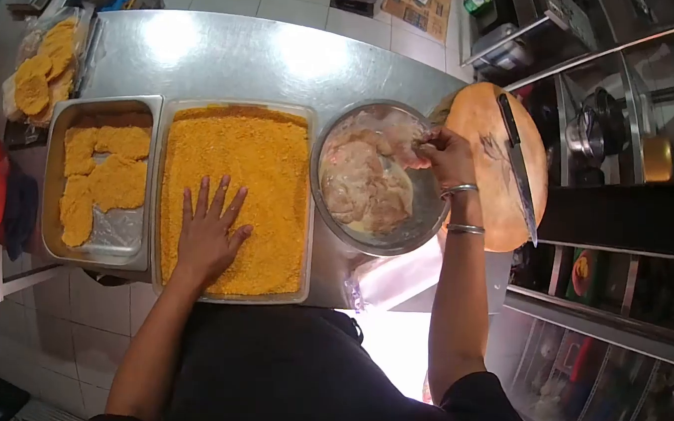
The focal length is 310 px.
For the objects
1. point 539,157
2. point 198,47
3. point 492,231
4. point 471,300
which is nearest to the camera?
point 471,300

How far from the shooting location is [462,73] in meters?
1.949

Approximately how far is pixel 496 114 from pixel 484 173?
0.537 ft

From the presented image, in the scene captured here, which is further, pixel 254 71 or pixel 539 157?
pixel 539 157

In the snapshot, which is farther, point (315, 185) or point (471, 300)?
point (315, 185)

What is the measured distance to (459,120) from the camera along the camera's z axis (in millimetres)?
612

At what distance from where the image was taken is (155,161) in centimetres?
45.6

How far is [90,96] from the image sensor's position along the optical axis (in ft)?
1.527

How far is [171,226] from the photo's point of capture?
1.637ft

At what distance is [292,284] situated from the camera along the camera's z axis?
22.18 inches

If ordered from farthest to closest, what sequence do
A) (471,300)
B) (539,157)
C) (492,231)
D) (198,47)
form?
(539,157) → (492,231) → (198,47) → (471,300)

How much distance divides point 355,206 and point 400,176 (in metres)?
0.134

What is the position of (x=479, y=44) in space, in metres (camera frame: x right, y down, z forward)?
(1.108, -1.274, 1.904)

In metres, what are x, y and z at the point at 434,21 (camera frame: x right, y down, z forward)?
(0.782, -1.481, 1.965)

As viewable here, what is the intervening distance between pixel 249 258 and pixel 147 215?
8.04 inches

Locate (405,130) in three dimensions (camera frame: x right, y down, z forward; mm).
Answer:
(123, -143, 525)

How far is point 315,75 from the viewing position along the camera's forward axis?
60.7 centimetres

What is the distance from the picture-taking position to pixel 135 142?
489 millimetres

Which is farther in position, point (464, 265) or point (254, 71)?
point (254, 71)

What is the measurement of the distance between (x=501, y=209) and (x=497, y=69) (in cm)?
205.6

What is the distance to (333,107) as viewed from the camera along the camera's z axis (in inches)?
23.97

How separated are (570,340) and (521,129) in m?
0.971

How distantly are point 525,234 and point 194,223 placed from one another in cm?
76.3
